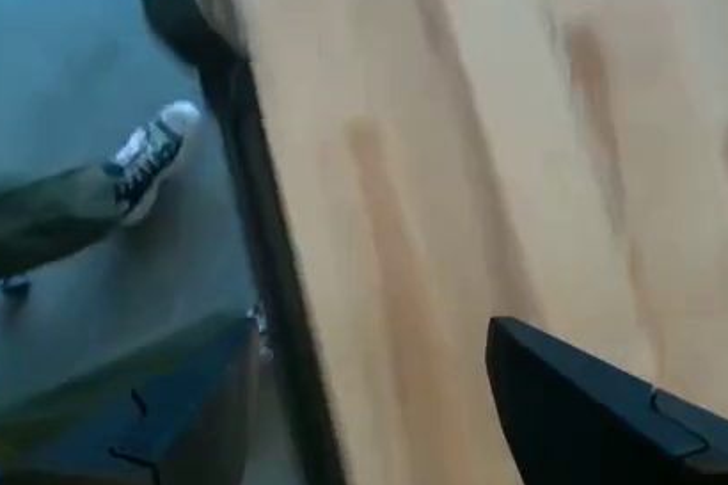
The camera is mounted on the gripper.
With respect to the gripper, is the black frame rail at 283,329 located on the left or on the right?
left
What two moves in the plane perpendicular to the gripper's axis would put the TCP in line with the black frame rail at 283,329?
left 29 mm; down 71 mm
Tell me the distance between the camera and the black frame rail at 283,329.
around 257 mm
